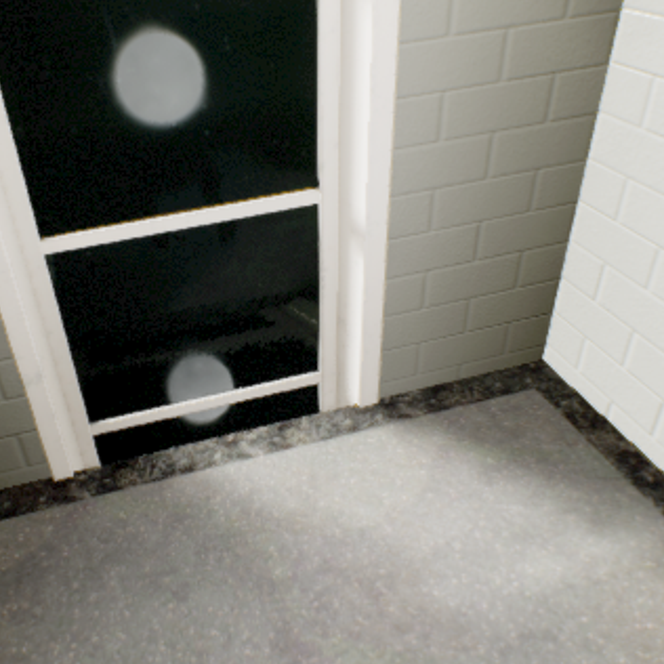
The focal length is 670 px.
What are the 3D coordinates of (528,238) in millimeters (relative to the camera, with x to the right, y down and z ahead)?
(716, -360, 2700)

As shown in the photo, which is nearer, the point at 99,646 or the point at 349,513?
the point at 99,646

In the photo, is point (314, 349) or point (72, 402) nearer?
point (72, 402)

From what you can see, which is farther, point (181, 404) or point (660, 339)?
point (181, 404)

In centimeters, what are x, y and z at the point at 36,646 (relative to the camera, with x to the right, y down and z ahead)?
(-90, 95, 194)

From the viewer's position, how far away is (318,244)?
2576mm

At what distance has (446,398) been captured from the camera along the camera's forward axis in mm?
2905

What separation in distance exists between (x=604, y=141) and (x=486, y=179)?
416mm

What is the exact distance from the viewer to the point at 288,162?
2341mm

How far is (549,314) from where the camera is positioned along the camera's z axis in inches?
117

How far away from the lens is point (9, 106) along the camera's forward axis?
73.9 inches

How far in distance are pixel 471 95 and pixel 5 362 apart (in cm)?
178

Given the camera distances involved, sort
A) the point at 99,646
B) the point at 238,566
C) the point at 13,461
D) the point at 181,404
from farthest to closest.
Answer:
the point at 181,404
the point at 13,461
the point at 238,566
the point at 99,646

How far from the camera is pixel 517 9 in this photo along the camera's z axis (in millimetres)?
2154

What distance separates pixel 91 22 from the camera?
185cm

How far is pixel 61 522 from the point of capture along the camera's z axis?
2308 mm

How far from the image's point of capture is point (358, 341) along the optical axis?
267cm

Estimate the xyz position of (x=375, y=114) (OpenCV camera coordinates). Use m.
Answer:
(0.12, -0.68, 2.14)

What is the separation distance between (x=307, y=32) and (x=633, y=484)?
1.90m

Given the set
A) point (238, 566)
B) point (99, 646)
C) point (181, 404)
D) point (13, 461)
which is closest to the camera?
point (99, 646)

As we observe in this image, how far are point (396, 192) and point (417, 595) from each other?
130 centimetres

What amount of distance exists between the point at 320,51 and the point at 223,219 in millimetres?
637

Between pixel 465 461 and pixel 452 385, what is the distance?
43 centimetres
